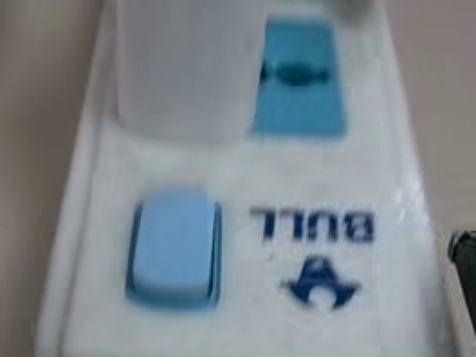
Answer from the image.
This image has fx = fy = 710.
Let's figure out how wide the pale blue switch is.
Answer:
0.5 in
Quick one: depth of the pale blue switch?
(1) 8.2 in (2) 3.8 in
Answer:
2
